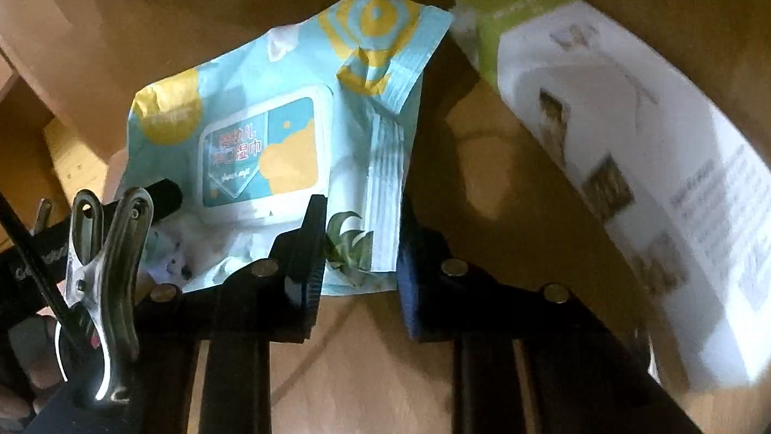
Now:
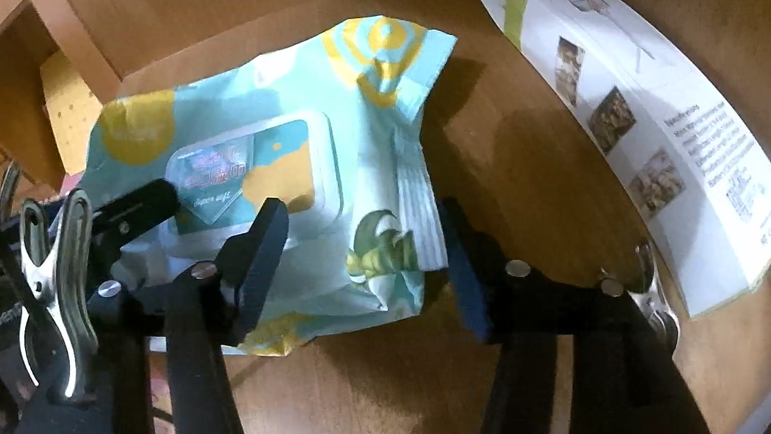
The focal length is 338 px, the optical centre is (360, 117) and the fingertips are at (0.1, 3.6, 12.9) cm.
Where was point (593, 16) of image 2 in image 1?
[579, 55]
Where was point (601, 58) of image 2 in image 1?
[591, 115]
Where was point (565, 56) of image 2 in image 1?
[548, 112]
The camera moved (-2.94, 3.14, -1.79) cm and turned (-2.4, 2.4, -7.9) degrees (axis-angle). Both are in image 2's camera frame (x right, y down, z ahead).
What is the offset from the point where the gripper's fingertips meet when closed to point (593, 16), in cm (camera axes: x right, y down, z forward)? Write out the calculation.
In image 1: (579, 55)
Lens distortion: too large to triangulate
Depth by eye ~ 12.8 cm
Right of the camera ~ 11.1 cm
Down from the camera ~ -4.8 cm
From the fingertips = (right, down, depth) - fingertips = (11.1, -4.8, 12.8) - (0.1, 3.6, 12.9) = (11.0, -8.4, -0.1) cm
Between the fingers? no
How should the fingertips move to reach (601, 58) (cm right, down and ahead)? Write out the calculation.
In image 1: (591, 115)
Lens distortion: too large to triangulate
Depth by eye ~ 11.6 cm
Right of the camera ~ 10.3 cm
Down from the camera ~ -2.5 cm
From the fingertips = (right, down, depth) - fingertips = (10.3, -2.5, 11.6) - (0.1, 3.6, 12.9) = (10.2, -6.1, -1.3) cm
Between the fingers? no
